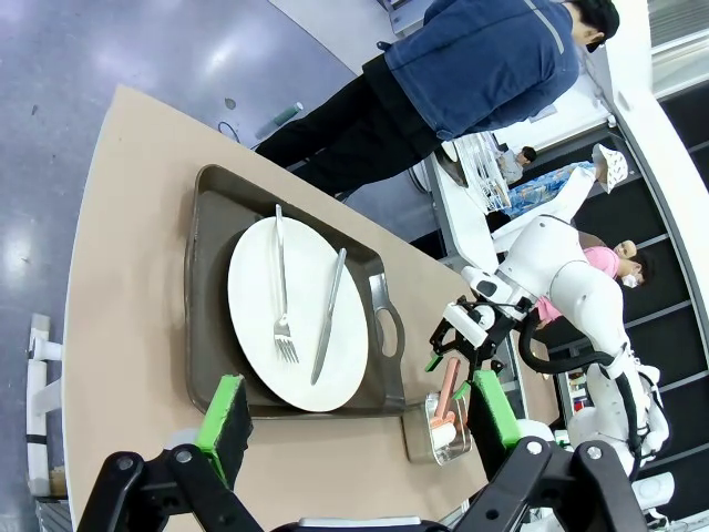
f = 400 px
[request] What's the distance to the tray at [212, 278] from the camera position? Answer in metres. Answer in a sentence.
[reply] Along the camera's viewing axis, the tray at [212, 278] is 0.419 m out.
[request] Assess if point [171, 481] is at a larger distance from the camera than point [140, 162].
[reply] no
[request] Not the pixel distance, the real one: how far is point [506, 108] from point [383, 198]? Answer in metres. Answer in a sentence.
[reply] Between point [506, 108] and point [383, 198], the distance is 1.893 m.
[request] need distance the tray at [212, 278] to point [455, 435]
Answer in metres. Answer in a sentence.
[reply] distance from the tray at [212, 278] to point [455, 435] is roughly 0.561 m
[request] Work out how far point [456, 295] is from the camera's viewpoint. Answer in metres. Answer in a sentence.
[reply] The distance from the camera to point [456, 295] is 1.069 m.
